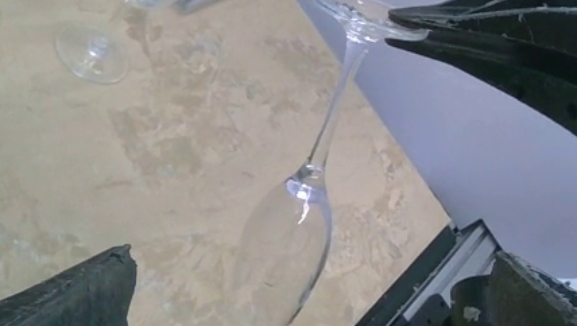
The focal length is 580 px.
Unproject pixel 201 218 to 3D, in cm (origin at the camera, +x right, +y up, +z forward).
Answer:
(-7.8, -5.1, 54.0)

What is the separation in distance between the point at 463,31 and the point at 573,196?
22.02 inches

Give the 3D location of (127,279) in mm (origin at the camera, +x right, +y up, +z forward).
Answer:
(-39, -29, 146)

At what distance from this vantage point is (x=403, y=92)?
848 millimetres

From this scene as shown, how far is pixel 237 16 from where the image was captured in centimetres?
73.4

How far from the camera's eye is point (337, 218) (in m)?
0.654

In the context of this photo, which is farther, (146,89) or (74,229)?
(146,89)

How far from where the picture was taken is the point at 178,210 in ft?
1.737

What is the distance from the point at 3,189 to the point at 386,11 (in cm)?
31.1

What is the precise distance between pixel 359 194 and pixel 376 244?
0.066 metres

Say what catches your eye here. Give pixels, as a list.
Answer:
- wine glass [291,237]

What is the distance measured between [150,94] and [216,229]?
0.488ft

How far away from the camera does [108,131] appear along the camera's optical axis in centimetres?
52.8

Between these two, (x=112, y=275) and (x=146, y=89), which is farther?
(x=146, y=89)

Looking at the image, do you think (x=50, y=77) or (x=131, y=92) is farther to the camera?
(x=131, y=92)

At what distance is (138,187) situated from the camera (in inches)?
20.30

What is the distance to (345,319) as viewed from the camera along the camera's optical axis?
58.4 cm

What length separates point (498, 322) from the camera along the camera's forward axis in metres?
0.135
